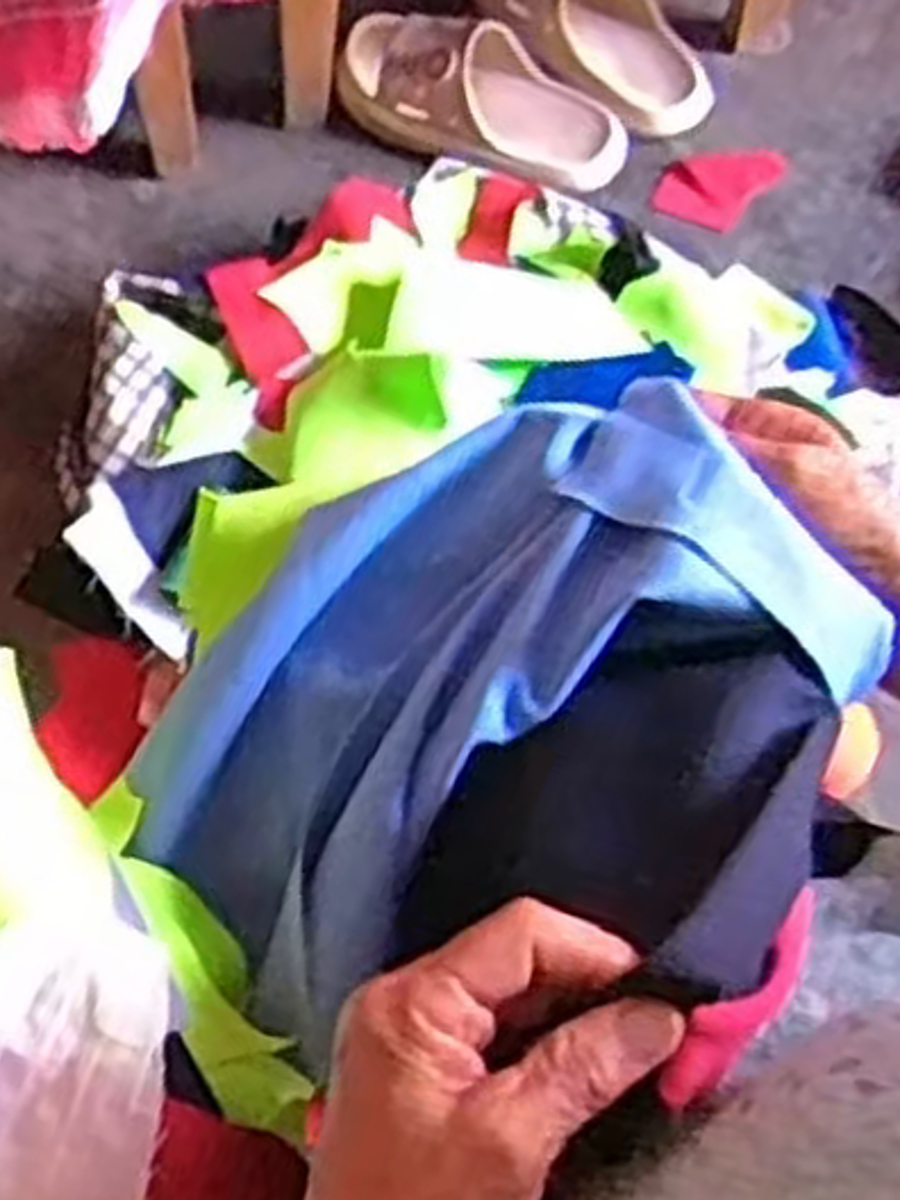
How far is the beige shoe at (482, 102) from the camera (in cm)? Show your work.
Opposite edges: (334, 63), (630, 140)
Real size parallel to the image plane ≈ 22.3 cm
Size in the image = √((630 - 334)² + (140 - 63)²) = 306 px
Focal length ≈ 1700 px
Distance from the camera = focal length · real size / size in the image = 1700 · 22.3 / 306 = 123.9 cm
